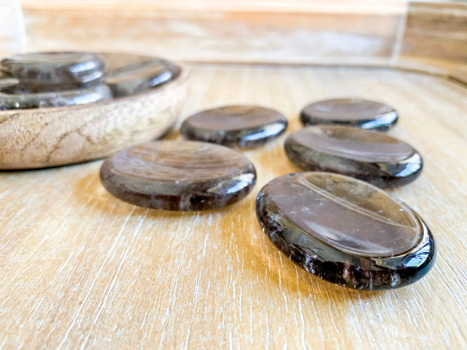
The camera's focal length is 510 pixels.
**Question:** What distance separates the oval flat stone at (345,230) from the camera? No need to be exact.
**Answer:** Estimated at 11 centimetres.

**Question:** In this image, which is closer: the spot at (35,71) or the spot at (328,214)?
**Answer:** The spot at (328,214), it seems.

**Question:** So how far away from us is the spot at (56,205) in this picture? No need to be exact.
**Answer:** Its depth is about 14 centimetres.

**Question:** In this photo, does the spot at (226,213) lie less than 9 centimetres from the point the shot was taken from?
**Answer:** no

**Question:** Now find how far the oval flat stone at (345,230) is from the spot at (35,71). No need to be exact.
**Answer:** Straight line: 10 centimetres.

